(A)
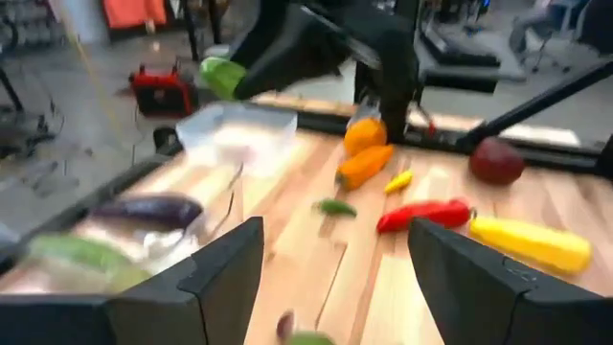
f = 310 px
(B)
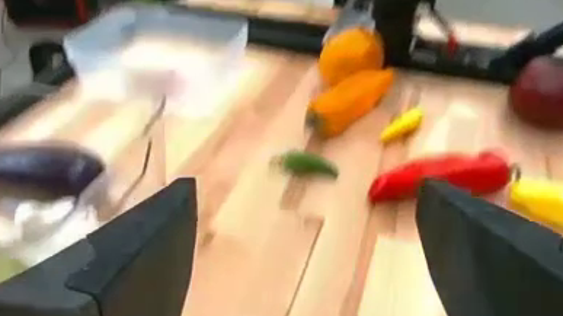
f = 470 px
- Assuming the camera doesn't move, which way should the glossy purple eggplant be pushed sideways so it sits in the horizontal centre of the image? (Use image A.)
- Right.
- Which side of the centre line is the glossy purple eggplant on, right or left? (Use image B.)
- Left.
